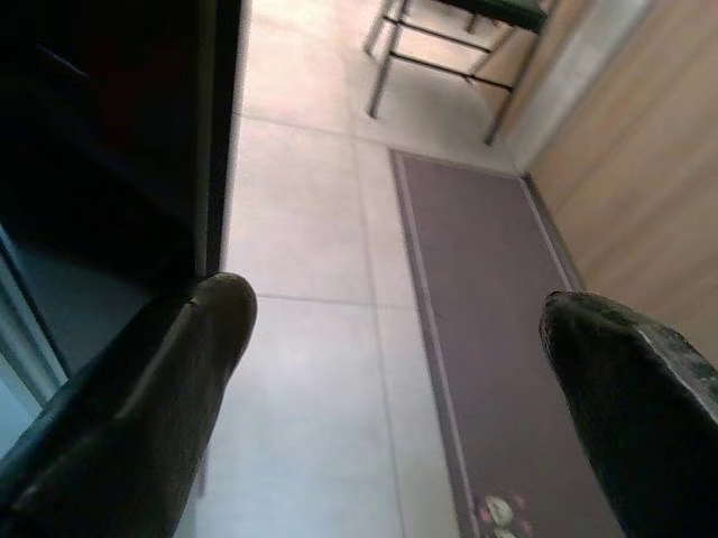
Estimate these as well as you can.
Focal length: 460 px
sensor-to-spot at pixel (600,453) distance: 7.7cm
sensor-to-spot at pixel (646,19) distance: 111.9cm
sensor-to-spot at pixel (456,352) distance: 94.6cm
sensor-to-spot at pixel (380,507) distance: 73.5cm
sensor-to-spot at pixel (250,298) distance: 10.4cm
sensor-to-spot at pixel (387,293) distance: 98.2cm
